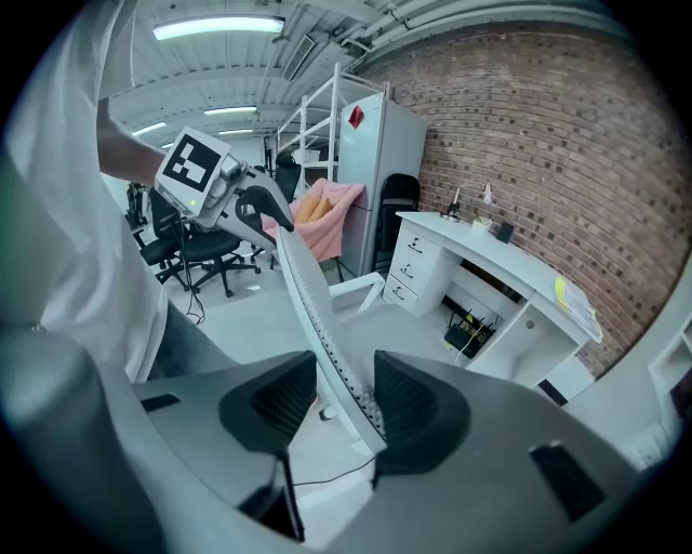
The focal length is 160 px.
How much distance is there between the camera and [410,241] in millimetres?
1001

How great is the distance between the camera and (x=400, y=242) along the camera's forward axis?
107.6 centimetres

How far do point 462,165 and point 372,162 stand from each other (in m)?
0.721

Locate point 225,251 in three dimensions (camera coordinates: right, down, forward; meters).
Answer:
(-0.934, -0.160, 1.085)

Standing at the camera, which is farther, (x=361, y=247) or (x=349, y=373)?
(x=361, y=247)

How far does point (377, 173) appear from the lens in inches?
41.69

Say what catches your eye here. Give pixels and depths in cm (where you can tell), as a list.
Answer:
- backrest [314,303]
- white desk [497,261]: 56.2 cm

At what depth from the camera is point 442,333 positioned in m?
1.113

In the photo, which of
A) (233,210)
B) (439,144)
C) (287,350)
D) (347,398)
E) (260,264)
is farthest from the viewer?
(260,264)

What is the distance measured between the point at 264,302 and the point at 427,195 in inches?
67.30

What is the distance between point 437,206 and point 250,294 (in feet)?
5.950

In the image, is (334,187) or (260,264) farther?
(260,264)

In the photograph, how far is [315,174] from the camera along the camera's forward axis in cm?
254.1

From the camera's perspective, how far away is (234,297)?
1241 mm

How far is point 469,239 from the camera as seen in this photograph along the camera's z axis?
2.443 feet

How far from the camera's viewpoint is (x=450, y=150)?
39.68 inches

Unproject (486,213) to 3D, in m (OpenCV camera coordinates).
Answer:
(1.021, -0.431, 0.946)

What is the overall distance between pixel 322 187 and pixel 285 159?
597 millimetres
